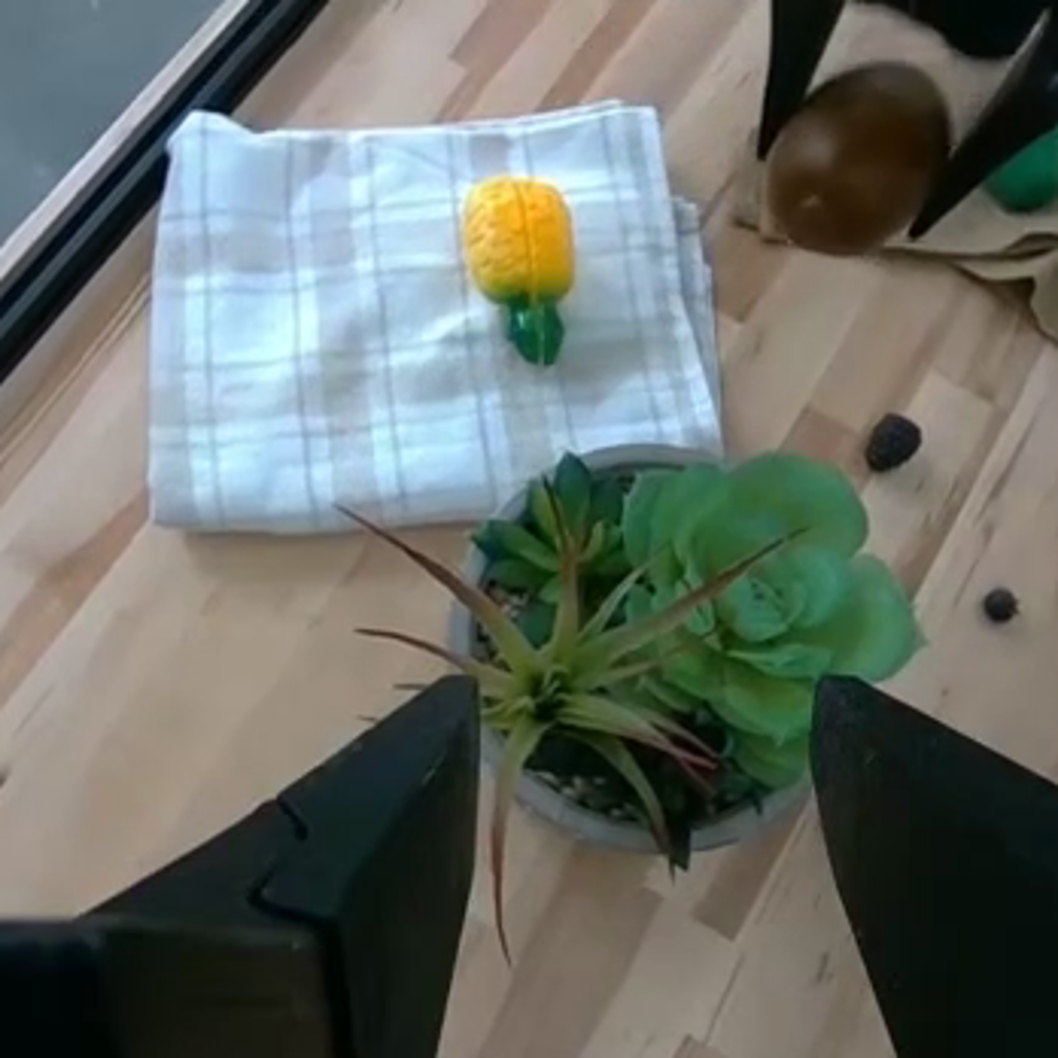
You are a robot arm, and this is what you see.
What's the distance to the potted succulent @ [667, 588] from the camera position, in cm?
28.1

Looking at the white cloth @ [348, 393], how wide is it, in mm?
255

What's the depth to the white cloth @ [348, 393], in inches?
17.1

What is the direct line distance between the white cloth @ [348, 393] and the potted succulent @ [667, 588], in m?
0.214

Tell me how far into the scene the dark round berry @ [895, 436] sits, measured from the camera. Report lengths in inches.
17.7

